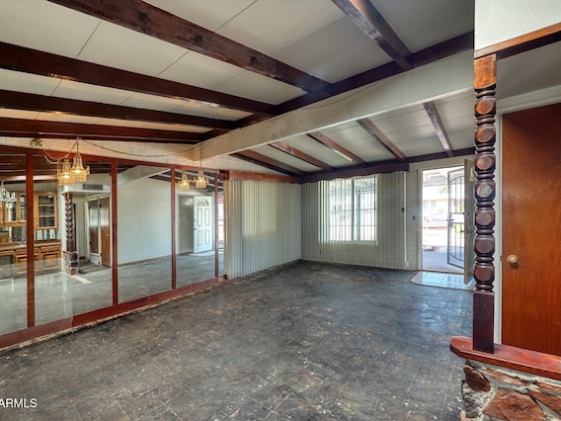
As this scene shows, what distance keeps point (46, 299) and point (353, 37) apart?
15.6ft

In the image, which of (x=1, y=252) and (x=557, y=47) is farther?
(x=1, y=252)

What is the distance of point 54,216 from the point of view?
4.01 m

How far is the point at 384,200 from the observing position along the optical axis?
6449mm

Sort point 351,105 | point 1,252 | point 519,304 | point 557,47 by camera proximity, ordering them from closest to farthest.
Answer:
point 557,47 → point 519,304 → point 351,105 → point 1,252

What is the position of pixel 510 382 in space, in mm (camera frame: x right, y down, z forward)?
(1134, 850, 1301)

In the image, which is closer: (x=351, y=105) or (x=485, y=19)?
(x=485, y=19)

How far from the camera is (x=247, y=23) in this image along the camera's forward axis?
1.88 meters

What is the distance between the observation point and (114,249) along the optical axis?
4.10 meters

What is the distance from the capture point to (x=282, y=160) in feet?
21.3

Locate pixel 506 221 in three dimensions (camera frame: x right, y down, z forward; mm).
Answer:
(1926, 96, 2252)

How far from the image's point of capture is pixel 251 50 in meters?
2.17

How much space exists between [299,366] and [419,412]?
3.41 ft

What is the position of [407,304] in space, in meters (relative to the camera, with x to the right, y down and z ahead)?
(1.96, 1.45, 4.08)

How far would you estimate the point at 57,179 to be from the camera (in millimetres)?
3686

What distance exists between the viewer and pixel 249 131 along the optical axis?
4061mm

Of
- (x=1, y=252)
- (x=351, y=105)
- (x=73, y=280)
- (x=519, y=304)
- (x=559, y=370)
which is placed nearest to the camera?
(x=559, y=370)

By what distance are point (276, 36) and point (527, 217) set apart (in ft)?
8.10

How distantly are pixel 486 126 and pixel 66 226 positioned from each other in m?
5.73

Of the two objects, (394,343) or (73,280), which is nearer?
(394,343)

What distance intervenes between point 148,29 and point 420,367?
11.4ft

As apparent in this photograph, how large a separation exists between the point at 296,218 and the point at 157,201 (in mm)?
4111

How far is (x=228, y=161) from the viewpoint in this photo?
5.73 meters
